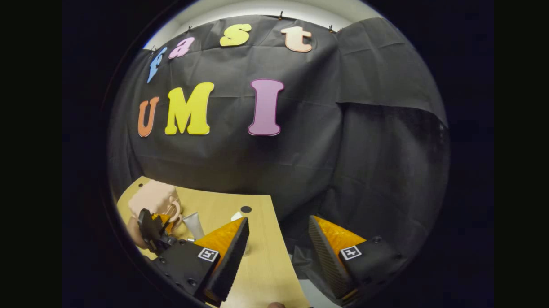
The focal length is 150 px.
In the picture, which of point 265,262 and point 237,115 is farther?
point 237,115

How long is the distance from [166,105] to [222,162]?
527 mm

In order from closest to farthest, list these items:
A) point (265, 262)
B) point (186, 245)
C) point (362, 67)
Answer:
point (186, 245), point (265, 262), point (362, 67)

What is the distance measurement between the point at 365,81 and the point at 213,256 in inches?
36.19

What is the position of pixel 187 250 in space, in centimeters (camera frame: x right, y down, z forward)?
(-5.5, 6.6, 5.9)

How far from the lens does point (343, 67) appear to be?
70.6 cm

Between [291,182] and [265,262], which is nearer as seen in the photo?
[265,262]

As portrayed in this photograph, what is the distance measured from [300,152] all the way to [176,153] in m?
0.720

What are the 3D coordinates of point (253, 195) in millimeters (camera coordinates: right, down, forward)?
(-124, 271, 818)

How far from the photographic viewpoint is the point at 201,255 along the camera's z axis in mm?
58

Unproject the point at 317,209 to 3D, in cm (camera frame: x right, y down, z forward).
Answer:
(31.5, 44.5, 96.3)

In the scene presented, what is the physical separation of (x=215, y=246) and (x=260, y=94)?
76.4 centimetres

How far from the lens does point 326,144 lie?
0.847 metres

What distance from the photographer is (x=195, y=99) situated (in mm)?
663

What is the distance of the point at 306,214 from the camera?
952 millimetres

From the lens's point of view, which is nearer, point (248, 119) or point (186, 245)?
point (186, 245)

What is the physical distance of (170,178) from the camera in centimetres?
70.6

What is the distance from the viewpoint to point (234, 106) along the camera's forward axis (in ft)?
2.336

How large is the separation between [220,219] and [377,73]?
1124mm

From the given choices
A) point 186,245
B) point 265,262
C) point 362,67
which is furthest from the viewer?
point 362,67

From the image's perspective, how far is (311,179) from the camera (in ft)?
2.931

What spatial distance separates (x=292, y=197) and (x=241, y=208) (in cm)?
35.6

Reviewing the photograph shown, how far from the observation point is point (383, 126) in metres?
0.565
